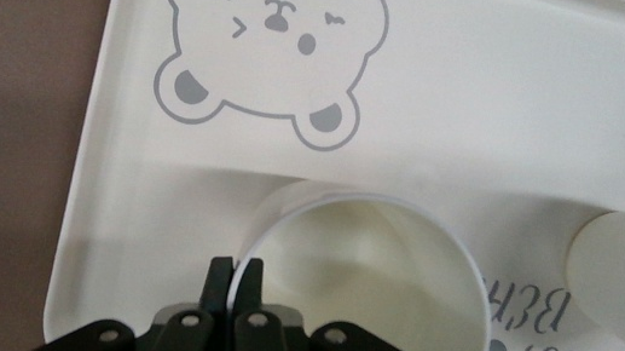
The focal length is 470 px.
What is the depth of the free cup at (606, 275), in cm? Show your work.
Physical size ~ 5.3 cm
Opposite edges: (606, 214), (606, 328)
Size in the image = 328 - 214 = 114 px
Distance = focal length * physical size / size in the image = 470 * 5.3 / 114 = 21.9 cm
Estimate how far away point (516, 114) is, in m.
0.229
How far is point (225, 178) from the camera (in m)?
0.206
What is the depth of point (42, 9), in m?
0.199
